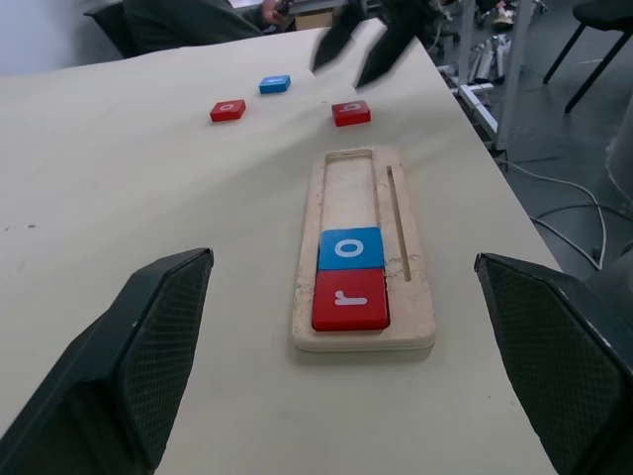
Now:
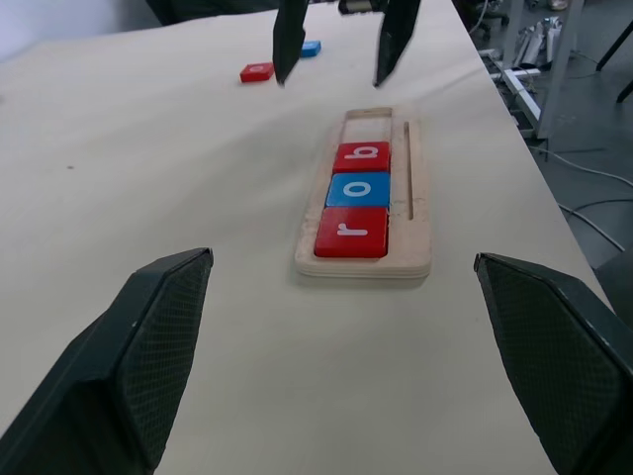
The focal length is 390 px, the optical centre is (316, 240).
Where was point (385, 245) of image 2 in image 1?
[386, 315]
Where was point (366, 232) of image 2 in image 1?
[365, 300]
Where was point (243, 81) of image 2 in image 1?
[214, 121]
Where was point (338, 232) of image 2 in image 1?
[336, 301]
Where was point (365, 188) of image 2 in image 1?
[357, 247]
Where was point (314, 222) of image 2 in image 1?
[307, 288]
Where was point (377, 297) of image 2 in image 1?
[383, 373]
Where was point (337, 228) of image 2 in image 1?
[334, 296]
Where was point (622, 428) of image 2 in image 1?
on the gripper
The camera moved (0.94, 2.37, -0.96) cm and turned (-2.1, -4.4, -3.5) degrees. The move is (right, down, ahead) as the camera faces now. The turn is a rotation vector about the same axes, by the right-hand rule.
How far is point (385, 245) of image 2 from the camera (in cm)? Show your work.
Same point in image 1: (386, 315)
Lens distortion: small
Without the rotation = (386, 315) rotated by (2.1, 4.4, 3.5) degrees = (412, 306)
Disparity in y = 306 - 245 = 61 px
Pixels from centre = 306 - 240 = 66 px
Depth = (focal length * move down - pixels from centre * move ahead) / disparity = (390 * 2.37 - 66 * (-0.96)) / 61 = (924.3 - (-63.36)) / 61 = 987.66 / 61 = 16.2 cm
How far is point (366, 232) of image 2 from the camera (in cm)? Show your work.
Same point in image 1: (365, 300)
Lens distortion: small
Without the rotation = (365, 300) rotated by (2.1, 4.4, 3.5) degrees = (392, 290)
Disparity in y = 290 - 232 = 58 px
Pixels from centre = 290 - 240 = 50 px
Depth = (focal length * move down - pixels from centre * move ahead) / disparity = (390 * 2.37 - 50 * (-0.96)) / 58 = (924.3 - (-48)) / 58 = 972.3 / 58 = 16.8 cm
